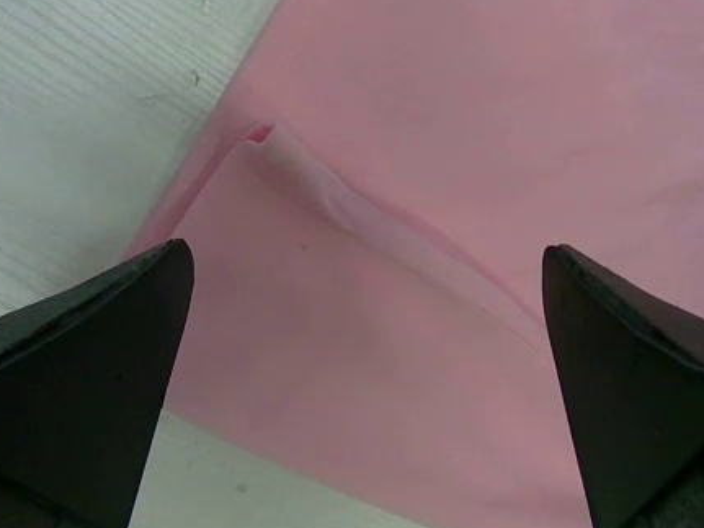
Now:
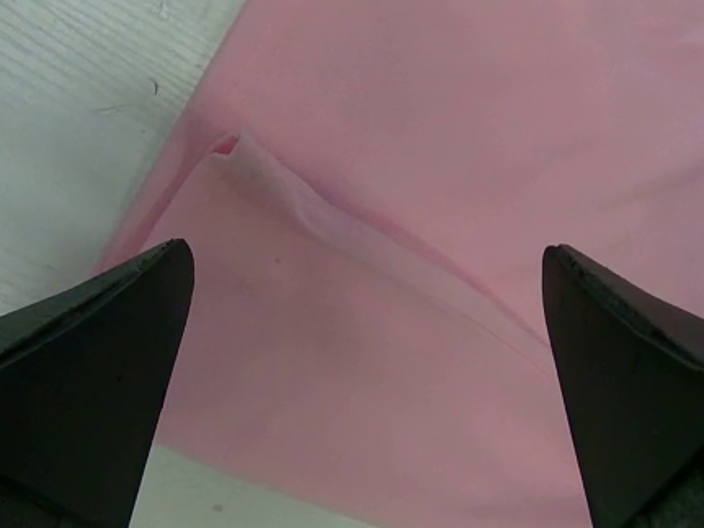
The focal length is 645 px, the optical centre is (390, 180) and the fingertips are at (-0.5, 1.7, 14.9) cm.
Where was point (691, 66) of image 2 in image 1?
out of view
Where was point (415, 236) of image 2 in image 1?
[436, 229]
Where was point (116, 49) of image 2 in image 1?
[161, 42]
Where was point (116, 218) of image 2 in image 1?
[150, 205]
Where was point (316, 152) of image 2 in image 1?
[344, 144]
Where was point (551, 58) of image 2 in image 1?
[572, 61]
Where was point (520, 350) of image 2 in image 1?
[535, 345]
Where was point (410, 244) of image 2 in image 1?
[432, 237]
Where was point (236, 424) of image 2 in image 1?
[258, 406]
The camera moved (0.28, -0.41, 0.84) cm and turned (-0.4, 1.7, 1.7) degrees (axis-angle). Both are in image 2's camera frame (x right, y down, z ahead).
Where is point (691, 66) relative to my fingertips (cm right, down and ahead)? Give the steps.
In image 1: out of view, so can't triangulate
Estimated depth ≈ 31.1 cm
Right of the camera ≈ 14.7 cm
Down from the camera ≈ -5.6 cm
From the fingertips = (right, down, depth) − fingertips = (14.7, -5.6, 31.1) − (-0.5, 1.7, 14.9) = (15.2, -7.3, 16.2) cm
Would the fingertips close on that exact spot? no
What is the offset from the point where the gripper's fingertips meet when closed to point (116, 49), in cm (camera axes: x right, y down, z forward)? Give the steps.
In image 1: (161, 42)
Lens distortion: small
With the camera's turn undone = (161, 42) rotated by (0.4, -1.7, -1.7) degrees = (135, 43)
Disparity in x = 135 − 116 = 19 px
Pixels from centre = 135 − 390 = -255 px
Depth = (focal length × move right − pixels from centre × move ahead) / disparity = (645 × 0.28 − (-255) × 0.84) / 19 = (180.6 − (-214.2)) / 19 = 394.8 / 19 = 20.8 cm
Right of the camera = (x − centre x) × depth / focal length = (116 − 390) × 20.8 / 645 = -8.8 cm
Down from the camera = (y − centre y) × depth / focal length = (49 − 180) × 20.8 / 645 = -4.2 cm
From the fingertips = (right, down, depth) − fingertips = (-8.8, -4.2, 20.8) − (-0.5, 1.7, 14.9) = (-8.3, -5.9, 5.9) cm
Would the fingertips close on that exact spot? no
